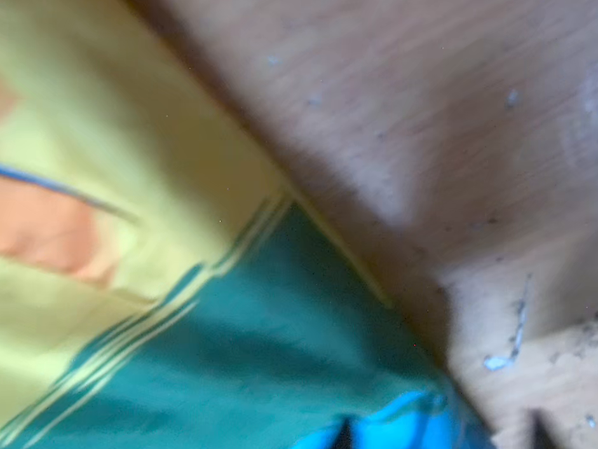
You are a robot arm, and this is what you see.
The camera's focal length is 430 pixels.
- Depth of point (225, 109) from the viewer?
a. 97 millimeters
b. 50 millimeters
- a
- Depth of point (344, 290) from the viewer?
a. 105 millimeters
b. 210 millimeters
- a
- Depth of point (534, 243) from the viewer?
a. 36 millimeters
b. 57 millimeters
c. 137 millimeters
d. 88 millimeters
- d
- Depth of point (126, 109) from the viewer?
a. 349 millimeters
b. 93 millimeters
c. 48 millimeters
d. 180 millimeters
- b
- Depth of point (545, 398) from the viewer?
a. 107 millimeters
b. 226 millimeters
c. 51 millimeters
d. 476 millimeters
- a
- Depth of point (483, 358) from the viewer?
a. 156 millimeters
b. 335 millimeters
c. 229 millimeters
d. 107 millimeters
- d
